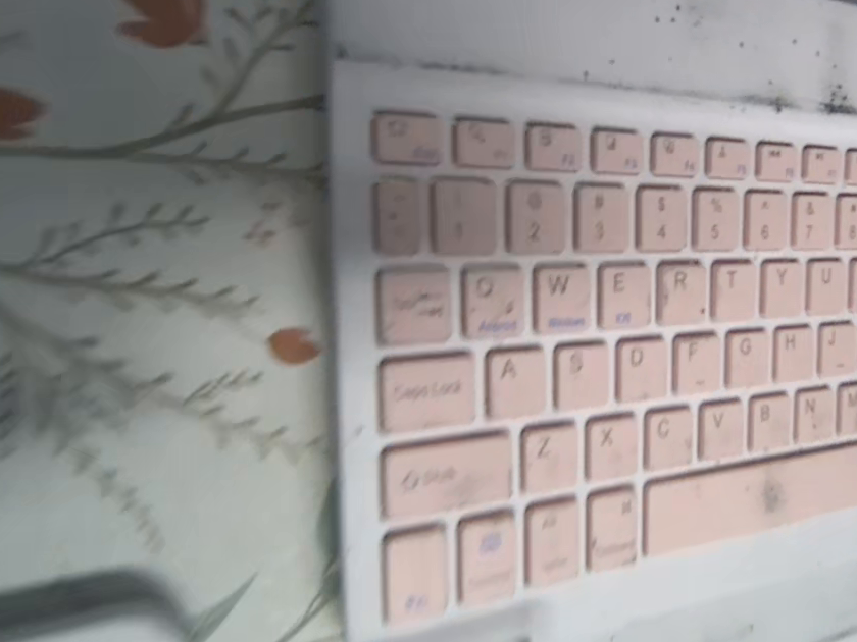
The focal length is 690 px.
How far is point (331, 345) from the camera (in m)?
0.146
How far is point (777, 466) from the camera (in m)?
0.192
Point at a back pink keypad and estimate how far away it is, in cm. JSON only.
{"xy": [699, 331], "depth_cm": 18.0}
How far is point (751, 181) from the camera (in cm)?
18.4
